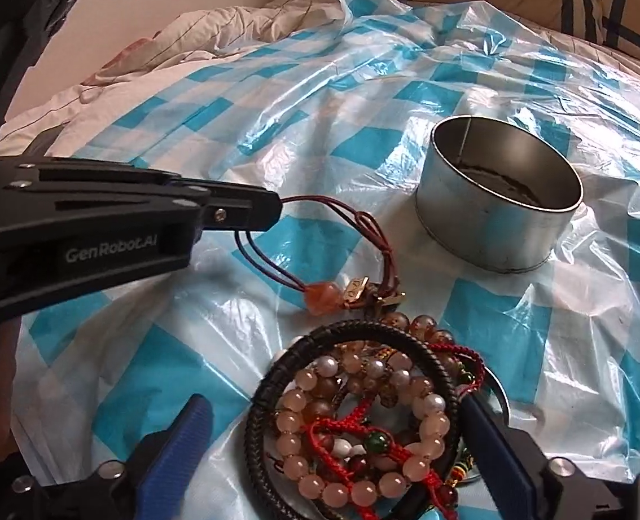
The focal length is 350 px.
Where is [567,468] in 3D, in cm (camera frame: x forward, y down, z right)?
(5.5, 4.7, 5.9)

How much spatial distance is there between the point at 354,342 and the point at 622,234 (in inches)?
8.27

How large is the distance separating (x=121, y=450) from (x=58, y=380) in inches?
2.71

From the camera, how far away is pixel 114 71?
48.1 cm

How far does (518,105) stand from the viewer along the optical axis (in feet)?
0.91

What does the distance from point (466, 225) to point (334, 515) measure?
0.15 meters

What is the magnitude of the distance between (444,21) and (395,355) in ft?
2.36

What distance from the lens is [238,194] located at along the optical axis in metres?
0.14

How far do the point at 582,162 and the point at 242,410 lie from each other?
30.3cm

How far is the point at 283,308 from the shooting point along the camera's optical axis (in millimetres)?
163

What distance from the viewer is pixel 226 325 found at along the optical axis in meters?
0.14

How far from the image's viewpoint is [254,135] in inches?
11.65

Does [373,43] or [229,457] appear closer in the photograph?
[229,457]

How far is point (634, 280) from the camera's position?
0.15m

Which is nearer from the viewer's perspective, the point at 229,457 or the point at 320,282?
the point at 229,457

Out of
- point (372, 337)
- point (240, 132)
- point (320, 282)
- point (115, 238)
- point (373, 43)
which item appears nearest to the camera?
point (115, 238)

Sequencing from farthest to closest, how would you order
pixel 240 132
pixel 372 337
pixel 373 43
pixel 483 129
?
1. pixel 373 43
2. pixel 240 132
3. pixel 483 129
4. pixel 372 337

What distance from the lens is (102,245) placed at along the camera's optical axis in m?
0.07

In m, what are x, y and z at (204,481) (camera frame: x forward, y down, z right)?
(0.090, 0.069, -0.038)

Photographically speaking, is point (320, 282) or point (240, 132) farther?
point (240, 132)

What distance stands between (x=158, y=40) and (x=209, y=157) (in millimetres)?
421

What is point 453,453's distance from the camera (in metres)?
0.09

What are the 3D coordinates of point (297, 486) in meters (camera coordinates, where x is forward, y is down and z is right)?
(0.097, 0.074, -0.008)
